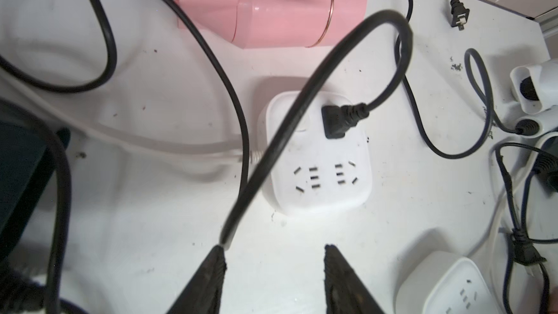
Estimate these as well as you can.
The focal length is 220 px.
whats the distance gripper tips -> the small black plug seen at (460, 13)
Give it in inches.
16.8 inches.
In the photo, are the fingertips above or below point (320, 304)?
In the photo, the fingertips are above point (320, 304).
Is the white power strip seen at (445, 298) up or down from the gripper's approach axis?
Move the gripper down.
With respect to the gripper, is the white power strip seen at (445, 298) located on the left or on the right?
Right, that's it.
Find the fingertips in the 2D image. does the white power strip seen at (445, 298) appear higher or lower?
In the 2D image, the white power strip seen at (445, 298) appears lower than the fingertips.
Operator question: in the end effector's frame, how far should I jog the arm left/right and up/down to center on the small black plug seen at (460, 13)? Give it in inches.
The gripper should go 11.2 inches right and 3.7 inches up.
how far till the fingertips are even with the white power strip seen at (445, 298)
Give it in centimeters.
Around 4.7 centimeters forward.
